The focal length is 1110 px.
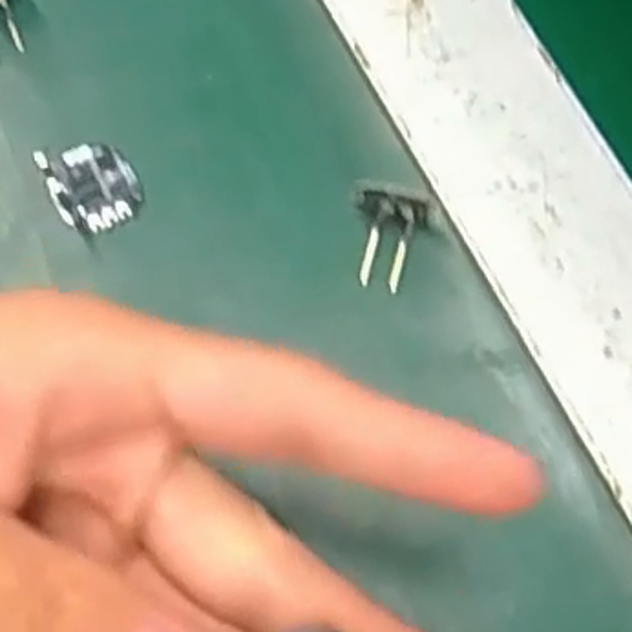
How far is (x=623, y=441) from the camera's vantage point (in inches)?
10.91

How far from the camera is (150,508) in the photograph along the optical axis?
0.643ft

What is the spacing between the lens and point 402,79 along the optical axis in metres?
0.308

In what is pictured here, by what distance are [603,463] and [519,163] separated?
0.275 ft

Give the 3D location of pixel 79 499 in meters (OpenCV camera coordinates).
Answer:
(-0.042, 0.032, 0.199)

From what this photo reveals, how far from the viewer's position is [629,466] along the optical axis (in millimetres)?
276

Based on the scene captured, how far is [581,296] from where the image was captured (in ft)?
0.948

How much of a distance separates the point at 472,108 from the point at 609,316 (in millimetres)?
70

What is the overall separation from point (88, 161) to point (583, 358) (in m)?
0.142

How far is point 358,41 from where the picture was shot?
31.3 centimetres

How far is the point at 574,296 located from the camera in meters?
0.289

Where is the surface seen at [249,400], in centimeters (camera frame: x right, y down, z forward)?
(-1.1, 1.4, 18.3)

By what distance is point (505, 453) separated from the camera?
0.605 ft

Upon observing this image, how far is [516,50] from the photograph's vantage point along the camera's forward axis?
0.311 meters

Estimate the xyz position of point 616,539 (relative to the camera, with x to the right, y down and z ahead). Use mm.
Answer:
(74, 55, 272)
